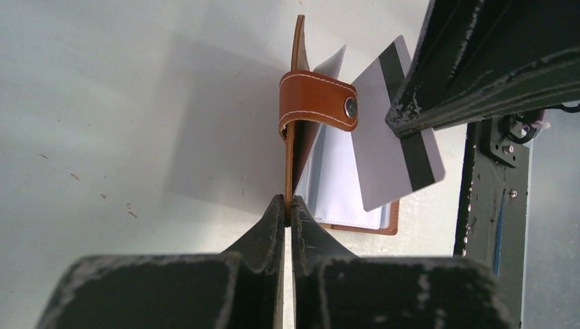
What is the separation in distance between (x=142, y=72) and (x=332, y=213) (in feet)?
0.477

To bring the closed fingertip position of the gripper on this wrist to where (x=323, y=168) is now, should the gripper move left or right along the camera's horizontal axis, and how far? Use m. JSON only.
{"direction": "right", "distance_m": 0.024}

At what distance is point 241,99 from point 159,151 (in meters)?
0.058

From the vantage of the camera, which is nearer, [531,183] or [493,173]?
[493,173]

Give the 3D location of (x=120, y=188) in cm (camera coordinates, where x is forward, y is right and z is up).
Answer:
(14.8, -8.7, -1.2)

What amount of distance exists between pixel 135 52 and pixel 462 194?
1.019ft

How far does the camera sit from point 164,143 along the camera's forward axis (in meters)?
0.160

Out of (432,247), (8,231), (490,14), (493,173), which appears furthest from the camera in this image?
(493,173)

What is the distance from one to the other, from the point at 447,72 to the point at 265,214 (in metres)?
0.095

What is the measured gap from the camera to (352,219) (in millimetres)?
215

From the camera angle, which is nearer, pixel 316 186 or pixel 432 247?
pixel 316 186

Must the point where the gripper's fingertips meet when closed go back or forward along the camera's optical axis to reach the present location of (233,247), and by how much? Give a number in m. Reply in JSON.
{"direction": "back", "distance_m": 0.066}

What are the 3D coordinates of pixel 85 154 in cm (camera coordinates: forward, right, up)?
(14.1, -10.0, 0.5)

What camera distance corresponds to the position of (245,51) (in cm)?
18.8

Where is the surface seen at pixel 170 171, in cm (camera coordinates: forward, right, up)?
(16.0, -6.6, -0.3)

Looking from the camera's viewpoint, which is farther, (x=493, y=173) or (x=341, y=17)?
(x=493, y=173)

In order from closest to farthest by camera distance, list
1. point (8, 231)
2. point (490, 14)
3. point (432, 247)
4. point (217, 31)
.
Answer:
1. point (490, 14)
2. point (8, 231)
3. point (217, 31)
4. point (432, 247)

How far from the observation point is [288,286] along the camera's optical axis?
4.90 inches

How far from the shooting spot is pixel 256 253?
0.077 m

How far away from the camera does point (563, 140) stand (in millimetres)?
438

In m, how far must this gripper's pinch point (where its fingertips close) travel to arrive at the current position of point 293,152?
0.025

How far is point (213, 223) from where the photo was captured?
170 mm

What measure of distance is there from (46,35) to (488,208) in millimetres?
394

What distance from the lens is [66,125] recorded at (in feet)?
0.453

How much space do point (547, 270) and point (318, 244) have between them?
45.5 cm

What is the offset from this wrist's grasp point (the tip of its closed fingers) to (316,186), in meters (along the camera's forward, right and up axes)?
(0.053, 0.019, 0.004)

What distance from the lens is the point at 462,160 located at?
12.02 inches
